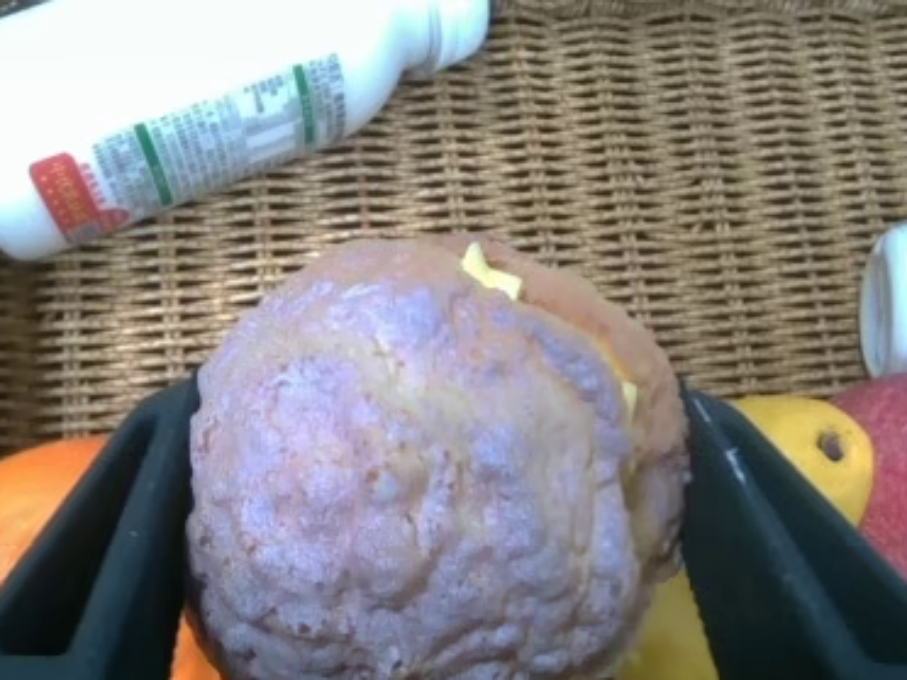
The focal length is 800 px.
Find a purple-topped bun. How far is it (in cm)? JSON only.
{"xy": [440, 471], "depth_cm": 8.5}
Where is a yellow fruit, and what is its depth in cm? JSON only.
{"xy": [813, 435], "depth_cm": 15.5}
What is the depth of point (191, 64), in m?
0.196
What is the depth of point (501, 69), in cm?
25.5
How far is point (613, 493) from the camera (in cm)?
9.3
